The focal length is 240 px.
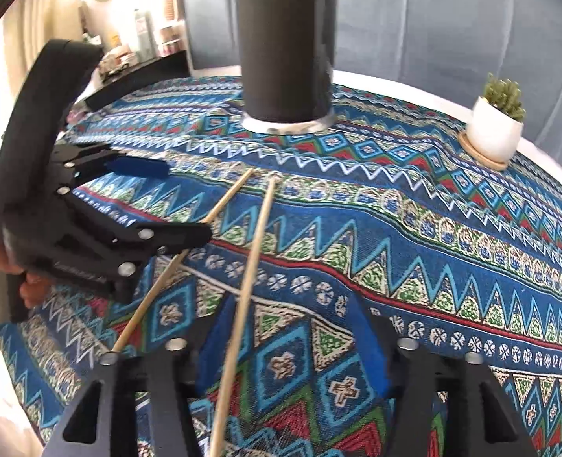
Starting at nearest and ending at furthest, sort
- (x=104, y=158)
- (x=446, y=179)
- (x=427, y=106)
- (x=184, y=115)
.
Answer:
(x=104, y=158) → (x=446, y=179) → (x=184, y=115) → (x=427, y=106)

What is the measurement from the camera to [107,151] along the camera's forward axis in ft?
0.474

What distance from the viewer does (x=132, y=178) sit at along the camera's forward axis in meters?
0.214

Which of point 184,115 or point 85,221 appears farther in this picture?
point 184,115

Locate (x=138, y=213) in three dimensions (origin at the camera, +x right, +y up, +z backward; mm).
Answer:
(-120, 14, -179)

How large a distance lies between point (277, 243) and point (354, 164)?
107 mm

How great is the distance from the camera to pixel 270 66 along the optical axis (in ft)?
0.647

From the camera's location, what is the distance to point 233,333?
0.111 meters

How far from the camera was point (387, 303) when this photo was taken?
12.1 centimetres

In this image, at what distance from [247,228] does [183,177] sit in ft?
0.303

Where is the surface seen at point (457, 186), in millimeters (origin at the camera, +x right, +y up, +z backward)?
(169, 42, -186)

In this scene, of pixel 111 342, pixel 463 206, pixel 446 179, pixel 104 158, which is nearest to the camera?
pixel 111 342

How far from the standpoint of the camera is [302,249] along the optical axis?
0.486ft

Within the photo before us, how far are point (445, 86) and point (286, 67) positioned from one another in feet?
1.206

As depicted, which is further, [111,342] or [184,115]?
[184,115]

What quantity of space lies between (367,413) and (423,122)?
340 mm

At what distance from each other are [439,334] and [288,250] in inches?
4.12

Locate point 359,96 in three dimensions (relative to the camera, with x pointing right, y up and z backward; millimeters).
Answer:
(121, 209, -325)

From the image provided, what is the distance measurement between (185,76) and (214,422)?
0.810 meters

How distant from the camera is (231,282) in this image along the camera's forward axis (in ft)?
0.443

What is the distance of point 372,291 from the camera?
127mm

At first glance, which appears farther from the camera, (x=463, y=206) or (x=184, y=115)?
(x=184, y=115)

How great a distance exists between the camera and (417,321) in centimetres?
11.2
